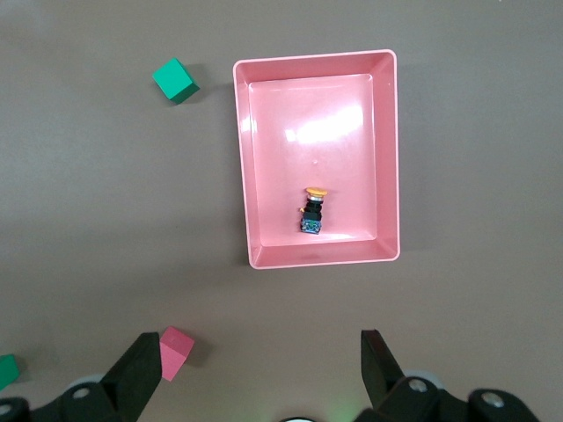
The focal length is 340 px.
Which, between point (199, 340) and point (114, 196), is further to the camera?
point (199, 340)

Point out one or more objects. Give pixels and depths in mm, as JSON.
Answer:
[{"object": "pink tray", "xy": [246, 168], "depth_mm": 553}, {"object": "red cube", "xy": [177, 352], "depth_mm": 630}, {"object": "button", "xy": [314, 212], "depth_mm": 603}, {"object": "green cube", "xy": [174, 79], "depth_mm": 550}]

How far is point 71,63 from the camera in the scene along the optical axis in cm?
59.3

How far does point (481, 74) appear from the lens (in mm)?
586

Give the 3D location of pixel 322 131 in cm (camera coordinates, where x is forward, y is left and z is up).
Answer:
(60.7, -6.9, 14.4)

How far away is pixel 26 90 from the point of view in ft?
1.975

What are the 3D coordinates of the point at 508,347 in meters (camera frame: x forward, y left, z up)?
(0.672, -0.450, -0.270)

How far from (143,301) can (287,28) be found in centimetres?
57.2

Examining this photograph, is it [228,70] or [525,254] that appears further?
[525,254]

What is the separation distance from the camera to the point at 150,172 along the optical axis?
625 millimetres

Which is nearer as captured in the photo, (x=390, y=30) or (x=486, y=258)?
(x=390, y=30)

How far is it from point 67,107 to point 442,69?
669 millimetres

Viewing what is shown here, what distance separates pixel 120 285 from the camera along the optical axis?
0.663 meters

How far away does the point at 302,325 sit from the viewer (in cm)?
67.2

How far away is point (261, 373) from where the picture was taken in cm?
69.1

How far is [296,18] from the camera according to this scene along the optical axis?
0.576m

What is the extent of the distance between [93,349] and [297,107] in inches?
24.68

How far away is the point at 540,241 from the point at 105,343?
87.3 centimetres
